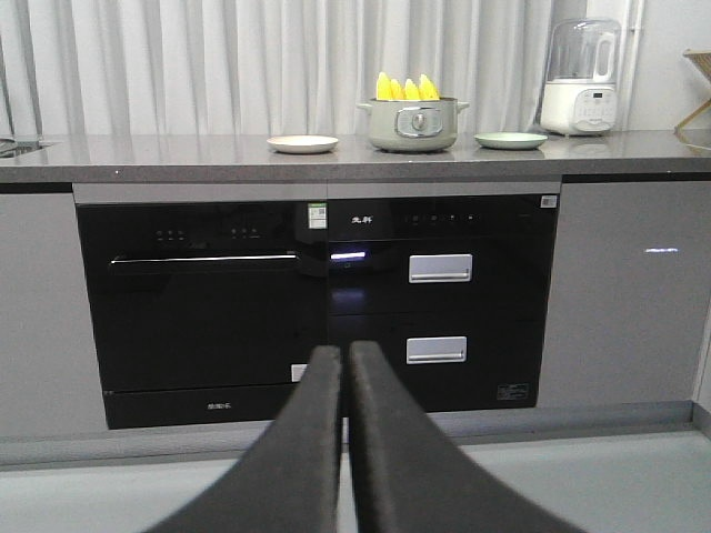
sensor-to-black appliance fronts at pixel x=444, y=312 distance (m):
1.5
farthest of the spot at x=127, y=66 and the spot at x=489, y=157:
spot at x=127, y=66
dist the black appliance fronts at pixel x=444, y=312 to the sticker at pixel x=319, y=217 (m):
0.4
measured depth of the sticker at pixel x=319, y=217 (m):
1.3
